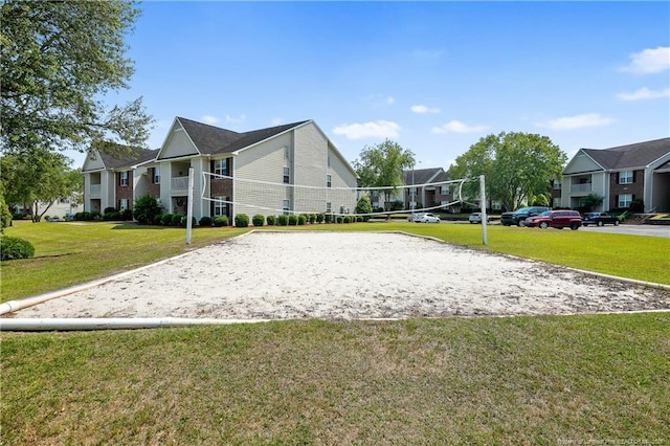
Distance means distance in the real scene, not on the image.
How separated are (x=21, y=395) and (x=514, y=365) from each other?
431 cm

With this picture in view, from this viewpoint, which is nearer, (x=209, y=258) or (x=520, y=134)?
(x=209, y=258)

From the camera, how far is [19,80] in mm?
8203

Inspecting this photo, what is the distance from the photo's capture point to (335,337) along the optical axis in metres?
3.96

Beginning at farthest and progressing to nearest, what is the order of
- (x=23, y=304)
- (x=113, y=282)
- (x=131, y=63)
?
(x=131, y=63) → (x=113, y=282) → (x=23, y=304)

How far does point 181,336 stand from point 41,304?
2.95 meters

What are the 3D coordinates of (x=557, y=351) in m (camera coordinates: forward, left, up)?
(3.69, -2.26, -1.30)

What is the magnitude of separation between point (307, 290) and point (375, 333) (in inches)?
89.8

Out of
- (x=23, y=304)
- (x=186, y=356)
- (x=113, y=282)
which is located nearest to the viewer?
(x=186, y=356)

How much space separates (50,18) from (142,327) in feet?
29.7

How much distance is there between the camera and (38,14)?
8.56m

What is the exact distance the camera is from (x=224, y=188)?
2839 centimetres

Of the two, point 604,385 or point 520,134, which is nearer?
point 604,385

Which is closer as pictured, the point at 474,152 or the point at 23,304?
the point at 23,304

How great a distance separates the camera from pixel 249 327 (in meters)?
4.21

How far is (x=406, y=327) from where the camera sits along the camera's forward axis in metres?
4.25

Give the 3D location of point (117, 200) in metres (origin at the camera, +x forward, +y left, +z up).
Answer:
(39.84, 23.86, 2.47)

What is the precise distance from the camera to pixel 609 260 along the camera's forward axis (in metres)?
9.77

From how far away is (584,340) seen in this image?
12.9 feet

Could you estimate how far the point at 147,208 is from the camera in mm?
30969

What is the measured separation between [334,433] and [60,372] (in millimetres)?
2575

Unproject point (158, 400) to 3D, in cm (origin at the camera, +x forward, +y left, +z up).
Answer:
(293, 142, -143)

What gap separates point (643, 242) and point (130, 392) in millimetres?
18853
